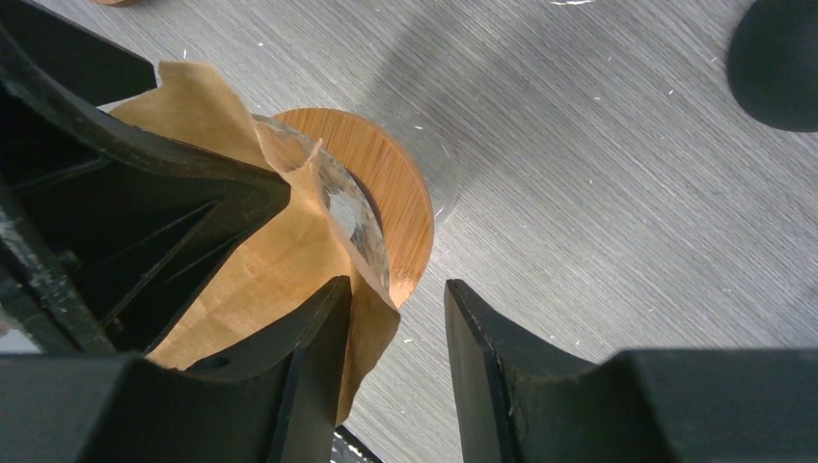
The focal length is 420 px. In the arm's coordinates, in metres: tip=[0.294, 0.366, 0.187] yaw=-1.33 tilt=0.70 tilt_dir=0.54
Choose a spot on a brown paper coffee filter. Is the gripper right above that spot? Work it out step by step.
Brown paper coffee filter: pixel (299, 251)
Spot straight below the gripper: (395, 287)
Offset right in the image ≈ -0.042 m
Offset up in the image ≈ 0.009 m
Image right, in the arm's axes = (cos(yaw), sin(yaw)) = (cos(-1.33), sin(-1.33)) = (0.238, -0.971)
Image up, in the arm's axes = (-sin(yaw), cos(yaw)) = (0.971, 0.238)
Move = offset right * image right + offset up * image up = -0.042 * (0.238, -0.971) + 0.009 * (0.971, 0.238) = (-0.001, 0.043) m
Target = tip + move = (0.294, 0.366) + (-0.001, 0.043) = (0.293, 0.409) m
Distance to move = sqrt((-0.001)^2 + 0.043^2) = 0.043 m
Lined up (within 0.02 m)? 0.043 >= 0.02, so no
